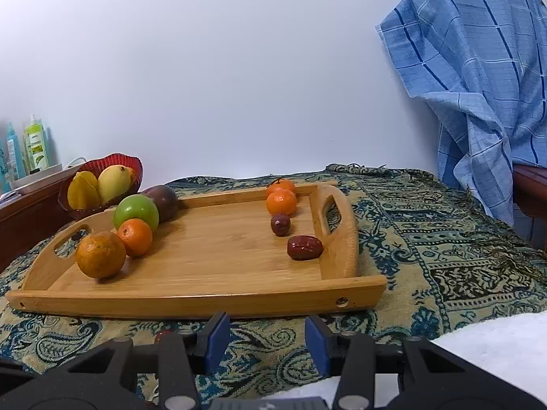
If we want the green apple at (137, 205) and the dark fruit at (301, 247) less likely to touch, which way should the green apple at (137, 205) be nudged sideways in the picture, left or right?
Left.
Would light from a torch held at the dark fruit at (301, 247) have to travel left or right across the picture to reach the green apple at (137, 205)?
Left.
Which way should the blue checked cloth at (492, 63) slide to get closer to the centre of the photo, left or right?
Left.
